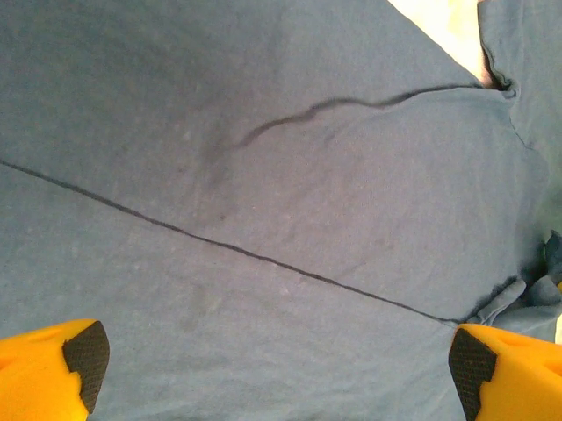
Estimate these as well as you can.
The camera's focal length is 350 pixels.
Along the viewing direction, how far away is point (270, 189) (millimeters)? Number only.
202
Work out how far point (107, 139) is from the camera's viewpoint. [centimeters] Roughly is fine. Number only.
16
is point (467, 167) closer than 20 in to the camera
Yes.
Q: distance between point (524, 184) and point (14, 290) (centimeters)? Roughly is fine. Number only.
44
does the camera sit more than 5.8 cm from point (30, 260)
Yes.
